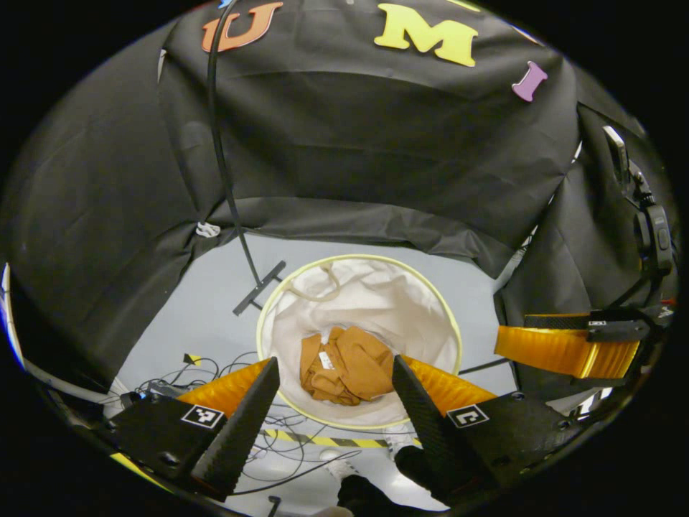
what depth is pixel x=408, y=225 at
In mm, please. Around 1023 millimeters
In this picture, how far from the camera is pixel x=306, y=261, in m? Around 1.141 meters
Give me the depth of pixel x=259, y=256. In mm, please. Around 1133 millimeters
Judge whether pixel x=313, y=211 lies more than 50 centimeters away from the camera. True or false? True
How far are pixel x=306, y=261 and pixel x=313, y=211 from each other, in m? Around 0.292 meters
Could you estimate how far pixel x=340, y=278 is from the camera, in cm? Around 57.8 centimeters
